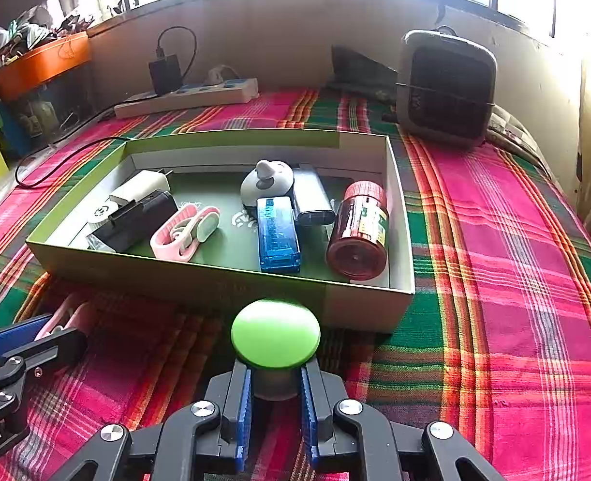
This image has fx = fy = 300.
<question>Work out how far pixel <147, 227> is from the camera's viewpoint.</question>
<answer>0.182 meters</answer>
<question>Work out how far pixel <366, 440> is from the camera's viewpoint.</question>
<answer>0.060 meters</answer>
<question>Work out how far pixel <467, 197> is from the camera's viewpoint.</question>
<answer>0.228 meters</answer>
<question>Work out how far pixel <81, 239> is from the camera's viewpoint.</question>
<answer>0.193 meters</answer>
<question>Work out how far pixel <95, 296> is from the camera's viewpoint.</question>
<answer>0.153 meters</answer>
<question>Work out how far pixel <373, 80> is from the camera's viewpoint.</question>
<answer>0.421 meters</answer>
